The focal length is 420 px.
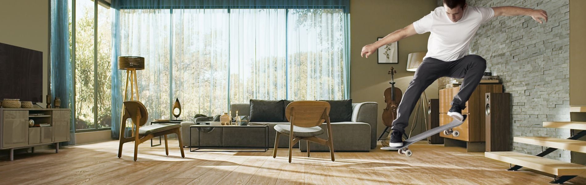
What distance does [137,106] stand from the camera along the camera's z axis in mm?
4660

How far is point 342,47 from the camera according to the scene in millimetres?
7867

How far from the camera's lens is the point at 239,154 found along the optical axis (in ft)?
17.7

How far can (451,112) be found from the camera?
2779mm

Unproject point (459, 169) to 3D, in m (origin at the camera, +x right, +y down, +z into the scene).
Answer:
(1.62, 0.75, 4.08)

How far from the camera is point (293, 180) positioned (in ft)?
11.1

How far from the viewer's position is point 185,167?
163 inches

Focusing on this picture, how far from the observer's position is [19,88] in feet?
17.6

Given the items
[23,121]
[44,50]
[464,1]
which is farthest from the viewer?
[44,50]

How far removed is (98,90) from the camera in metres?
7.57

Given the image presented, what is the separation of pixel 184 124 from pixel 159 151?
0.64 metres

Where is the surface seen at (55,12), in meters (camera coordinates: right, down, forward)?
(-3.51, -1.18, 6.21)

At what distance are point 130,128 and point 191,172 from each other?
4.60 m

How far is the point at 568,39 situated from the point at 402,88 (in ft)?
11.4

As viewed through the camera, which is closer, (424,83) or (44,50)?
(424,83)

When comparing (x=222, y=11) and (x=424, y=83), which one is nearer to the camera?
(x=424, y=83)

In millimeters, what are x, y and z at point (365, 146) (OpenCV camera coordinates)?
(984, 734, 5688)

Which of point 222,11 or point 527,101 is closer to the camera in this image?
point 527,101

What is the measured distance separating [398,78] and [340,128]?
2636 mm

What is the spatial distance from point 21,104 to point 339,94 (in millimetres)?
4986

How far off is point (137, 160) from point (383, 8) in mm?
5276

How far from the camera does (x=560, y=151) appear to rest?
15.1 ft

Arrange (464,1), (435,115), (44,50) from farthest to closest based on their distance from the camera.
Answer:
1. (435,115)
2. (44,50)
3. (464,1)
